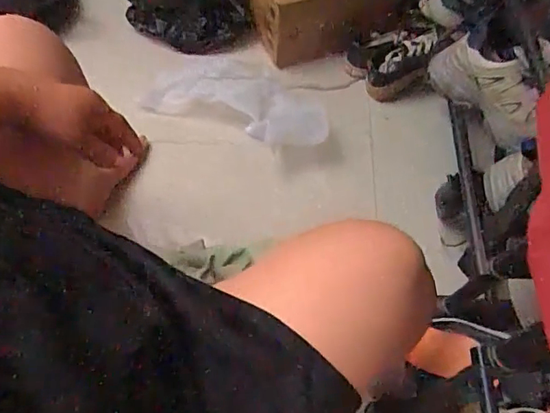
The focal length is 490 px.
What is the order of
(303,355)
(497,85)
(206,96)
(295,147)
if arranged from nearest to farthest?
(303,355), (497,85), (295,147), (206,96)

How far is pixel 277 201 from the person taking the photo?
0.97 m

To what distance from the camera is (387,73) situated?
1015 millimetres

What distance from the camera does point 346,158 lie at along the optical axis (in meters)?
0.93

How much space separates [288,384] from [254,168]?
606mm

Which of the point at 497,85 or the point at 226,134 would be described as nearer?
the point at 497,85

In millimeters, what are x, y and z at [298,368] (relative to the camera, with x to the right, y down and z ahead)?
(18, 121, 363)

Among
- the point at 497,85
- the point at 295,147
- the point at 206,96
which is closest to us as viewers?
the point at 497,85

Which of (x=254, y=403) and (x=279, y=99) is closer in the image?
(x=254, y=403)

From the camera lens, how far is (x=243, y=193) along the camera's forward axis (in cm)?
95.9

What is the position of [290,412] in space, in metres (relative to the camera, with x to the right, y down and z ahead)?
(0.012, 0.154, 0.364)

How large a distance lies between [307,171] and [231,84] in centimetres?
25.1

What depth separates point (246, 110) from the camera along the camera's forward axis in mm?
983

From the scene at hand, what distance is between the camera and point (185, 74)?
3.468 ft

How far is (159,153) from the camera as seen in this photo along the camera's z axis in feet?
3.23

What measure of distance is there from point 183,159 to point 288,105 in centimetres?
23.3

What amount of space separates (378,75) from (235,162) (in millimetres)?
363

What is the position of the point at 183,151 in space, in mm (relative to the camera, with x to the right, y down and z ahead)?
(-182, -109, 978)

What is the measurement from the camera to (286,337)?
0.36 metres

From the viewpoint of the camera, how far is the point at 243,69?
1.03 metres

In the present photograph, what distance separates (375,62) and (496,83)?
0.39 metres

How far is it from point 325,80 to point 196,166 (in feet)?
1.14

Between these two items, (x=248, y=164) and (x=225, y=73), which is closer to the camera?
(x=248, y=164)
